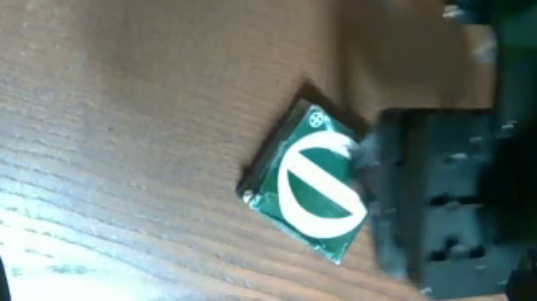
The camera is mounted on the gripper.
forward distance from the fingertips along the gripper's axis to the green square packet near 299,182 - 15.1 cm.
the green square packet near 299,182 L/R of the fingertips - Right.
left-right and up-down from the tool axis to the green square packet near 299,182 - Right 2.4 cm; down 8.6 cm.
